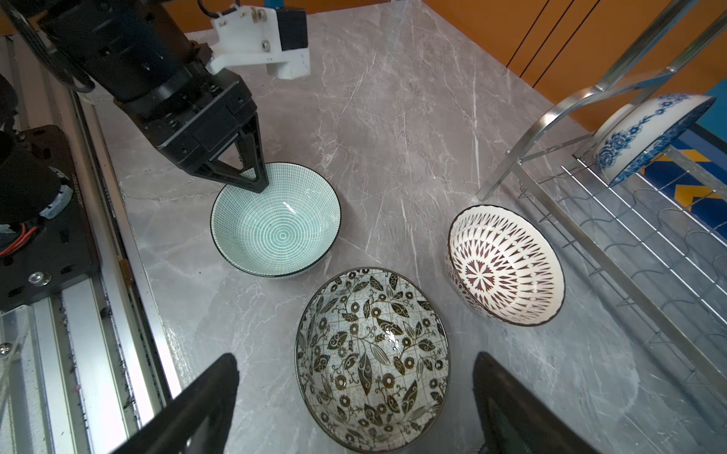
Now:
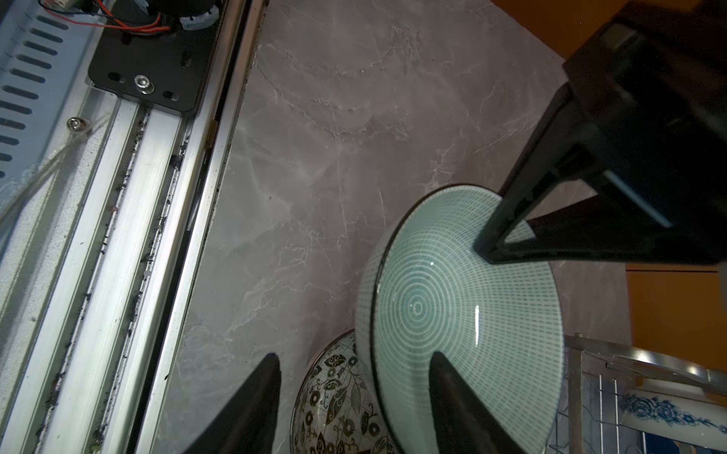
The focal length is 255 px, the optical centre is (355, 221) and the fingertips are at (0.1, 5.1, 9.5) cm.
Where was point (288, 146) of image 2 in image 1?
[189, 227]
